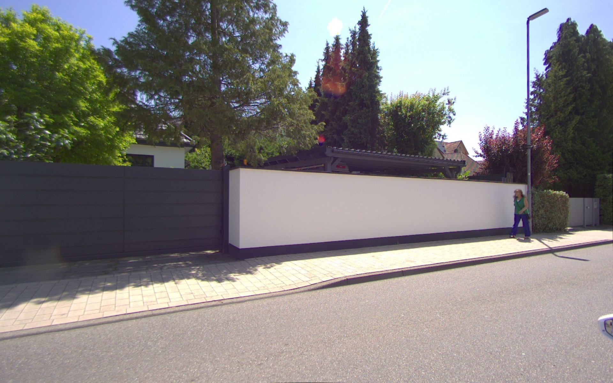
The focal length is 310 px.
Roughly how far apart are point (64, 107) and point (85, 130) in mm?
910

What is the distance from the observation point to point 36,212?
5549 mm

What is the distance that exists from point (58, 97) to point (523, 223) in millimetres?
16633

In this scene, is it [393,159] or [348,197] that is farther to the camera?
[393,159]

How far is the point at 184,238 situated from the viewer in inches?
267

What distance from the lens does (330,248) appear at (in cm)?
762

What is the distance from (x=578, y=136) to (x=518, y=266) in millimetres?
17847

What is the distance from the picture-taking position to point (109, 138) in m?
12.8

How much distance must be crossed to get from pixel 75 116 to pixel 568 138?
25947 millimetres

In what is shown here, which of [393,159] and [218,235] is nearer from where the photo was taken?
[218,235]

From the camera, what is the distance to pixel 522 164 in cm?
1284

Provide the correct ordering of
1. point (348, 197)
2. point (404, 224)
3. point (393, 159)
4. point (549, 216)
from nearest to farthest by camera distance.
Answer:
point (348, 197) → point (404, 224) → point (393, 159) → point (549, 216)

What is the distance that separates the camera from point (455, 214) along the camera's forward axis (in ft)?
33.7

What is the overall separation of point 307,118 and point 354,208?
2478 mm

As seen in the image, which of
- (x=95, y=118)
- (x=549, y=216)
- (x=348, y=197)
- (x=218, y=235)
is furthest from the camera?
(x=549, y=216)

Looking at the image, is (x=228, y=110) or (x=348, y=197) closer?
(x=228, y=110)

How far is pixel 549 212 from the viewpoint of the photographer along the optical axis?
1342 centimetres

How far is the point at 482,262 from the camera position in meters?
7.18

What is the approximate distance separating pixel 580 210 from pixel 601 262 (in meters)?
11.9

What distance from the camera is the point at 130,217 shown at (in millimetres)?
6288

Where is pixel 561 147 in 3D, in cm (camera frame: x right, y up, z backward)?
(1560, 273, -1938)

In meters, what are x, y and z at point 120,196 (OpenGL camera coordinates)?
(-3.72, -0.05, -6.21)

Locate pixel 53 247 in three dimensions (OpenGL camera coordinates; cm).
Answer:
(-460, -92, -566)
